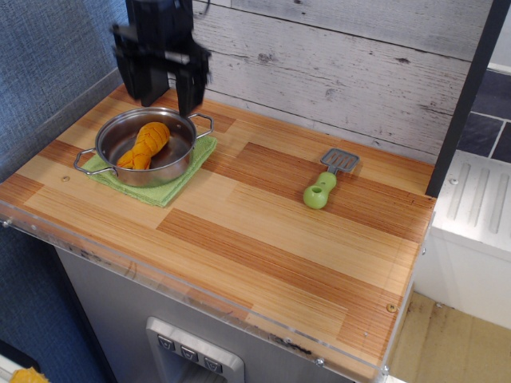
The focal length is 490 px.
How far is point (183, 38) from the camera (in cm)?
42.3
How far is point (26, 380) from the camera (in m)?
0.233
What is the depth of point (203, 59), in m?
0.404
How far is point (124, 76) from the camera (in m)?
0.449
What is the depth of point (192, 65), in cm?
41.3
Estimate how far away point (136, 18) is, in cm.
40.3
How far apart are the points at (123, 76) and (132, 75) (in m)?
0.008
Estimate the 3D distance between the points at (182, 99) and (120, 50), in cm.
7.2
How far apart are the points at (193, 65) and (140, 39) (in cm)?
5.1
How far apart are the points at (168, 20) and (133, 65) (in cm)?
6.5
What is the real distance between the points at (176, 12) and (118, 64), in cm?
7.6
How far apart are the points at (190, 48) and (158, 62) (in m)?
0.037
